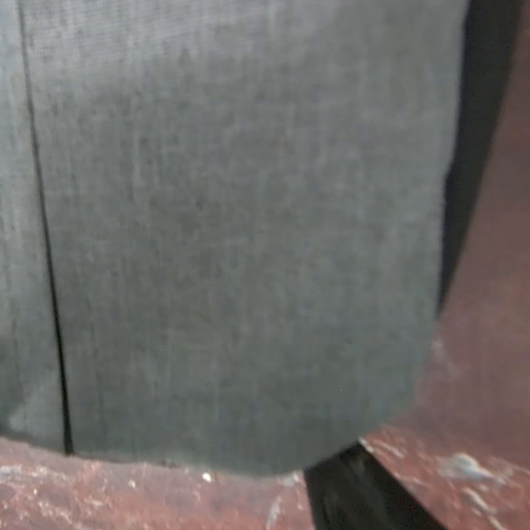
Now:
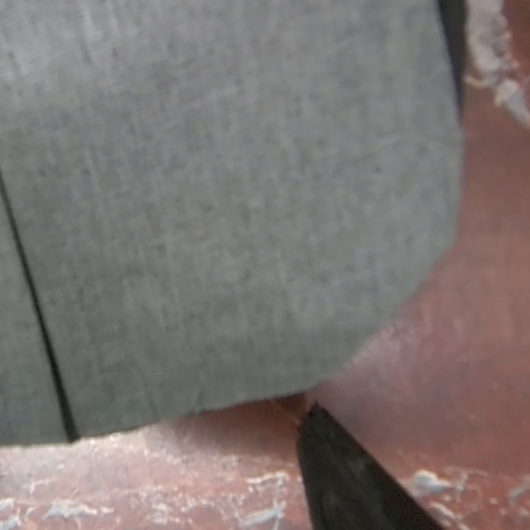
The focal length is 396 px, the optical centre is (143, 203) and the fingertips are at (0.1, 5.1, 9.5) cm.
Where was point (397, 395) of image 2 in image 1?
[454, 365]
